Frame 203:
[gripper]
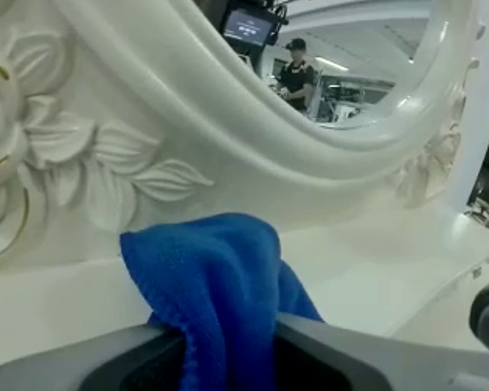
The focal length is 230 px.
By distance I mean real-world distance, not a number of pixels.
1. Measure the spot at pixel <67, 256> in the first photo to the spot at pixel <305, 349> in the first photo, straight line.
It comes to 0.144m.
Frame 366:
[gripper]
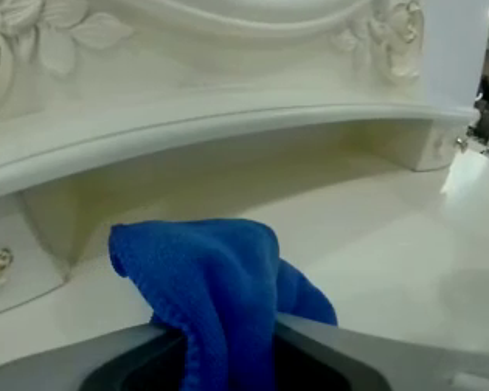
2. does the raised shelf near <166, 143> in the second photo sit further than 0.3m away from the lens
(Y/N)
N
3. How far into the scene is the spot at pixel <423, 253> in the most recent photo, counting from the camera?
The depth is 0.161m.
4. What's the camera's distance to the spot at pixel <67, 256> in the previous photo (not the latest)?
Roughly 0.123m from the viewpoint.
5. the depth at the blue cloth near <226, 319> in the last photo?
I'd say 0.087m.
